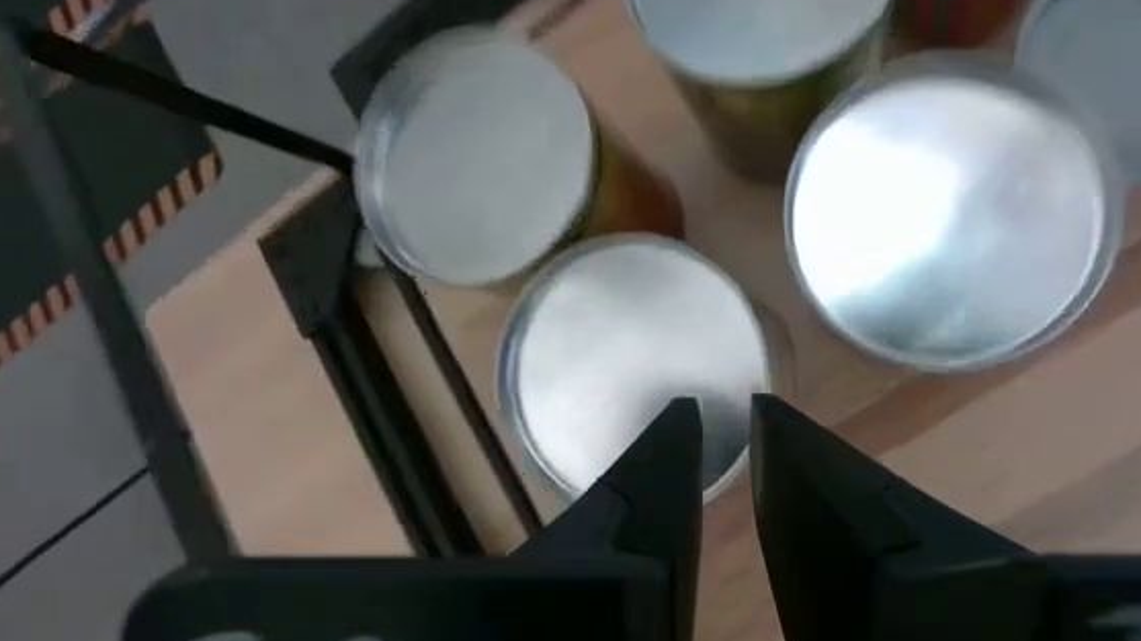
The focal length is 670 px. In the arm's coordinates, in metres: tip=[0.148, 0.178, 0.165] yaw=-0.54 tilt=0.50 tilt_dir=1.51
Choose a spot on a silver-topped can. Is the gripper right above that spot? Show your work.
Silver-topped can: at (634, 334)
Where the gripper would land: (750, 412)
Offset right in the picture ≈ -0.027 m
Offset up in the picture ≈ 0.018 m
Picture right, in the arm's axes = (cos(yaw), sin(yaw)) = (cos(-0.54), sin(-0.54)) = (0.858, -0.514)
Picture up, in the arm's axes = (-sin(yaw), cos(yaw)) = (0.514, 0.858)
Move = offset right · picture right + offset up · picture up = -0.027 · (0.858, -0.514) + 0.018 · (0.514, 0.858) = (-0.014, 0.029) m
Target = tip + move = (0.148, 0.178) + (-0.014, 0.029) = (0.134, 0.207) m
Distance to move = √((-0.014)² + 0.029²) = 0.032 m
Lined up (within 0.02 m)? 0.032 ≥ 0.02, so no
